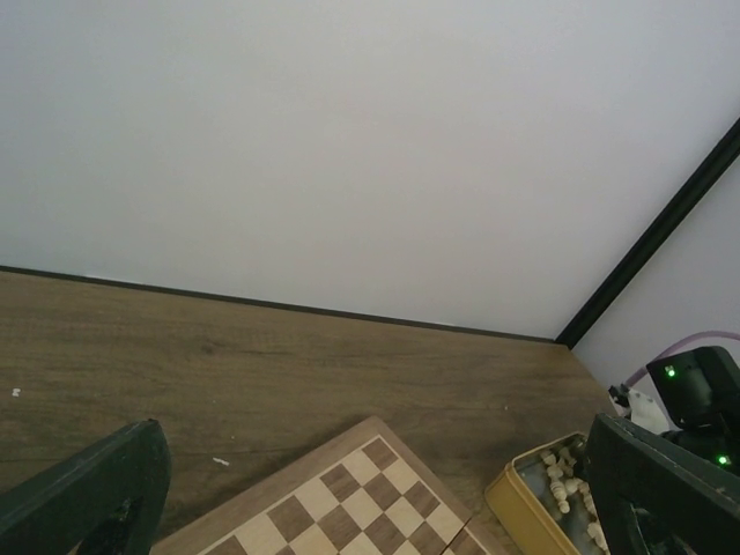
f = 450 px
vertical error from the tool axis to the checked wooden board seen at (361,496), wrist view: 284 millimeters down.
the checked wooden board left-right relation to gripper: Left.
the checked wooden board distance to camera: 417 millimeters.
